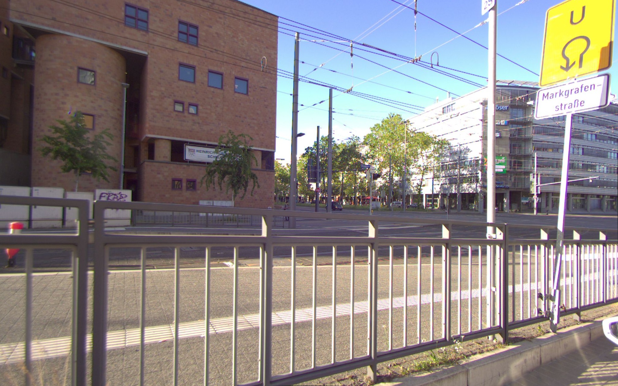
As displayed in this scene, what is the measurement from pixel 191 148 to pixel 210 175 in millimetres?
2849

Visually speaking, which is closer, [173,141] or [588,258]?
[588,258]

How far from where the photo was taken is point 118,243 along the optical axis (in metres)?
9.01

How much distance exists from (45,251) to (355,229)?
11151 millimetres

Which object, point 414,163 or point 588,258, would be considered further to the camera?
point 414,163

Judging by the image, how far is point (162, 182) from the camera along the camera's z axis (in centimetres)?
2720

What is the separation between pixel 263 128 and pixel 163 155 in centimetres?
992

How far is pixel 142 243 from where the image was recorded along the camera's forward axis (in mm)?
9170

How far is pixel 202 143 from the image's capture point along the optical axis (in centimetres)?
3026

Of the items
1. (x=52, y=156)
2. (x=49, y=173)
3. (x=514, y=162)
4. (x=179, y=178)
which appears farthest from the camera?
(x=514, y=162)

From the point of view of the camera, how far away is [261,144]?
32.3m

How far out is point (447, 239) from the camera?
11.8m

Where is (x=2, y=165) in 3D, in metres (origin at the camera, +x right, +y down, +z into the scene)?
(-26.12, -2.45, 26.81)

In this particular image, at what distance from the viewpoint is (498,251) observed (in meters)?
9.06

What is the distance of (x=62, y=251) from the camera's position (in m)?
7.62

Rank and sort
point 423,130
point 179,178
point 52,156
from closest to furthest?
point 52,156
point 179,178
point 423,130

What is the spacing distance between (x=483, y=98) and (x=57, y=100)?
29589 millimetres

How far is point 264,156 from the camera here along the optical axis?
38.8 metres

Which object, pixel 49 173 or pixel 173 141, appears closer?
pixel 49 173

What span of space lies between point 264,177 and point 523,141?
59709mm

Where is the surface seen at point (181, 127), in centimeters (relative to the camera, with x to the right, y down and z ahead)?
(-1154, -573, 2803)

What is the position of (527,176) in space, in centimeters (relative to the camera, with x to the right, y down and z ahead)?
(4348, -359, 6366)

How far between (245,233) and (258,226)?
7.25 ft
